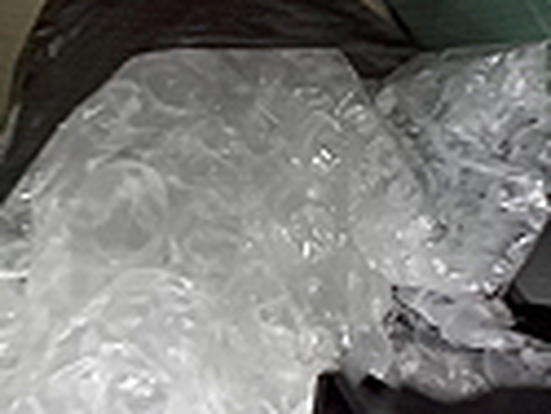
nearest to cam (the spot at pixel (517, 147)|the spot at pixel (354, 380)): The spot at pixel (354, 380).
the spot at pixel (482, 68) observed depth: 18 centimeters.
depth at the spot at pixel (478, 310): 18 centimeters.
